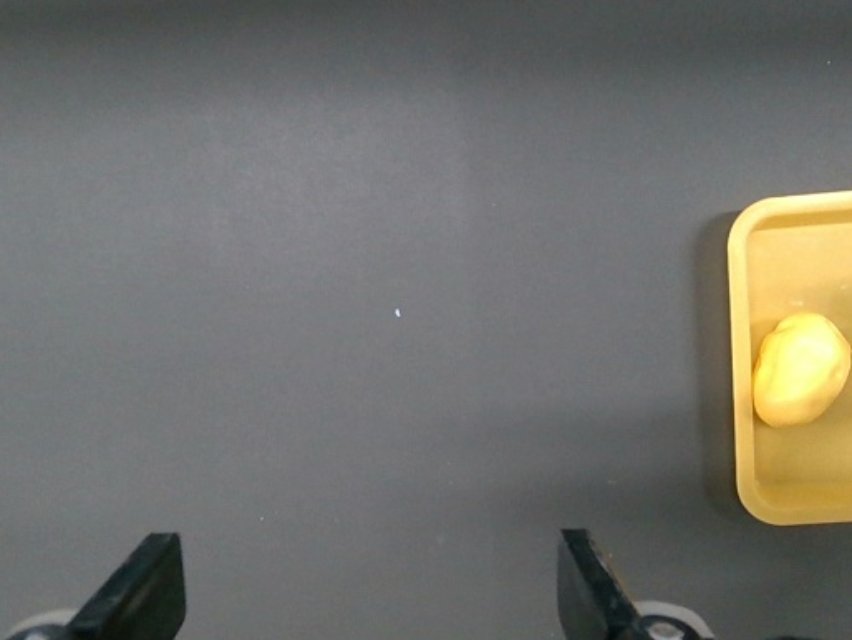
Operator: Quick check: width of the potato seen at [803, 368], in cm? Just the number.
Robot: 8.8
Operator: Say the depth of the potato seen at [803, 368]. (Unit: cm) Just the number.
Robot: 48.6
